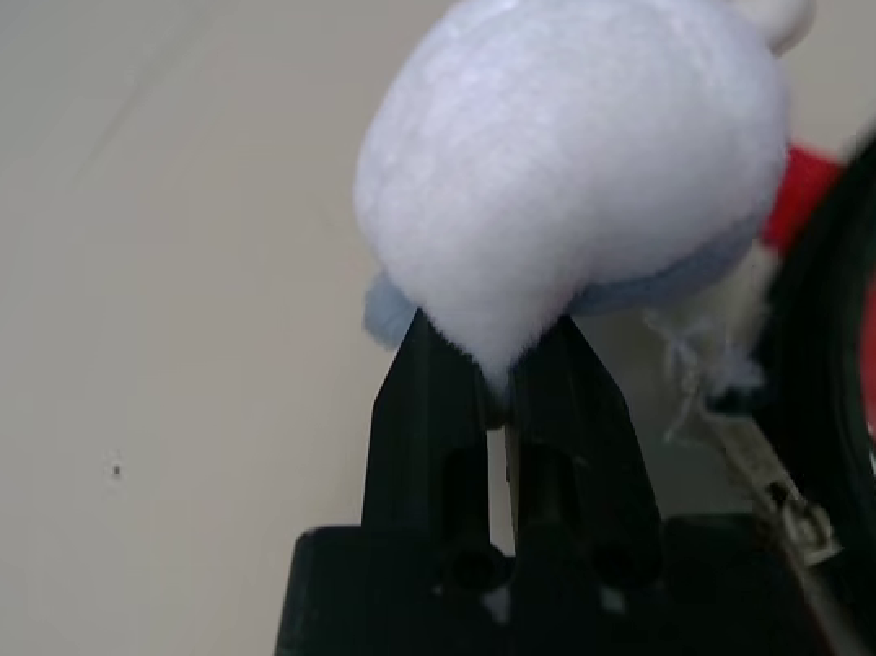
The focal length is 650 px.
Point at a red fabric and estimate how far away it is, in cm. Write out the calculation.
Pixel: (814, 171)
Edge pixels: (772, 247), (818, 154)
Size in pixels = sqrt((818 - 772)^2 + (247 - 154)^2) = 104 px
Real size: about 2.7 cm
Depth = focal length * real size / size in pixels = 650 * 2.7 / 104 = 16.9 cm
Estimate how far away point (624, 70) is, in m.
0.09
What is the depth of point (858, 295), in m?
0.14
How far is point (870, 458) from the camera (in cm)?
12.6
